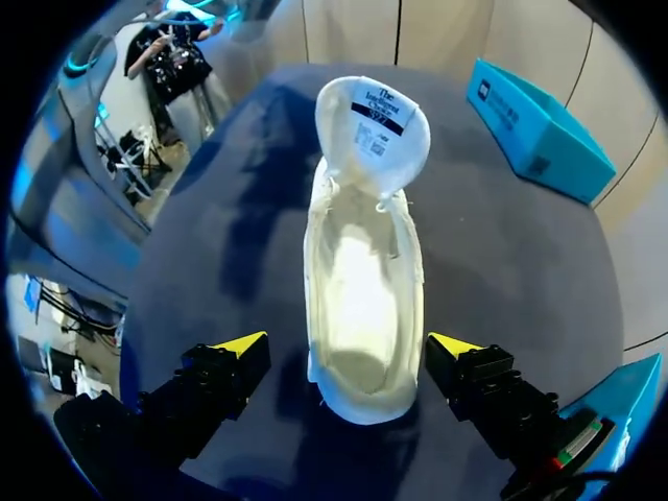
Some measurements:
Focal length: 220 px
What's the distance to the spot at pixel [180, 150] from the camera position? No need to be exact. Around 64 in
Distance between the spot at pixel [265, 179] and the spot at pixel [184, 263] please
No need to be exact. Around 7 in
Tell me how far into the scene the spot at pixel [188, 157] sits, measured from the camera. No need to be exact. Around 61 in
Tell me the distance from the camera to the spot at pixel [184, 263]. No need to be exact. Around 9 in
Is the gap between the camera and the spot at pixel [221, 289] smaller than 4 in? Nope
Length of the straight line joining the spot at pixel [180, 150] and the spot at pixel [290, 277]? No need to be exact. Around 99 in
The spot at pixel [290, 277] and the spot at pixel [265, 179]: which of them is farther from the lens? The spot at pixel [265, 179]
